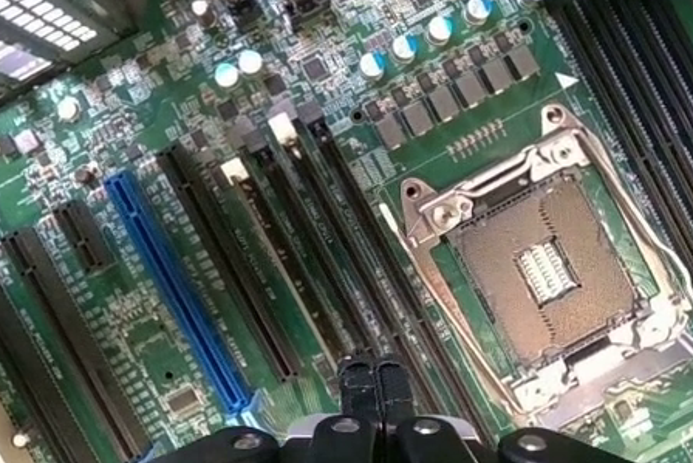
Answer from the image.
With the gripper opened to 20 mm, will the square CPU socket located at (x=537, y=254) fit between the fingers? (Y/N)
N
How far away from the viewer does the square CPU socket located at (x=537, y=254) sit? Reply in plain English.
In this image, the depth of the square CPU socket located at (x=537, y=254) is roughly 21.4 cm.
